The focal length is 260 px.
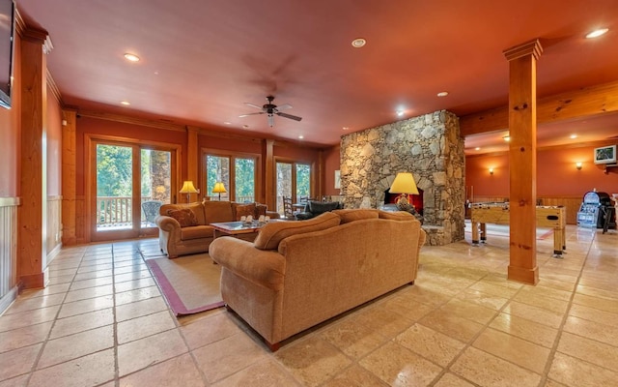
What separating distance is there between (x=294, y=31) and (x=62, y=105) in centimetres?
502

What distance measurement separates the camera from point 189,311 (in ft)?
7.38

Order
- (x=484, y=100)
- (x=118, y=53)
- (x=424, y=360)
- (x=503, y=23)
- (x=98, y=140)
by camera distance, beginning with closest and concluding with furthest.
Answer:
(x=424, y=360)
(x=503, y=23)
(x=118, y=53)
(x=484, y=100)
(x=98, y=140)

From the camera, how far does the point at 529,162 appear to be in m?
2.89

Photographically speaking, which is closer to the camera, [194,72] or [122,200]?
[194,72]

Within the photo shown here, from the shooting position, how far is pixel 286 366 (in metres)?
1.55

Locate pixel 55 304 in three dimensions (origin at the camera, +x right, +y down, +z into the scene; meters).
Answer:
(-2.32, 1.01, 2.40)

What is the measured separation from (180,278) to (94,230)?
379 centimetres

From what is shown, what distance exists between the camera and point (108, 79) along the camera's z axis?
383cm

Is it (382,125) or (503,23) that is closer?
(503,23)

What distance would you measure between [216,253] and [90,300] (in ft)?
4.96

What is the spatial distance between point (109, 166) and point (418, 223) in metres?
6.31

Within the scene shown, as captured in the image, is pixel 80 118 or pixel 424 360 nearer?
pixel 424 360

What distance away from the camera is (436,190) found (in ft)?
17.1

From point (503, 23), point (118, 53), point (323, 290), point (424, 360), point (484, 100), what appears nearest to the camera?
point (424, 360)

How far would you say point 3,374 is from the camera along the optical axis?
1.48m

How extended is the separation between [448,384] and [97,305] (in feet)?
9.34

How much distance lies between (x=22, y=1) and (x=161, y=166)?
4.33m

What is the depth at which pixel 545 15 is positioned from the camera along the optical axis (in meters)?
2.40

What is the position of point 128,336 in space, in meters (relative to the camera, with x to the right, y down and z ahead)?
(-1.29, 1.02, 1.88)

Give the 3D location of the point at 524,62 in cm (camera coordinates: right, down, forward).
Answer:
(241, -146, 293)

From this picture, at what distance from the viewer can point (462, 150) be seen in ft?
18.5

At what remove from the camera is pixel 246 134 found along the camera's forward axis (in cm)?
738
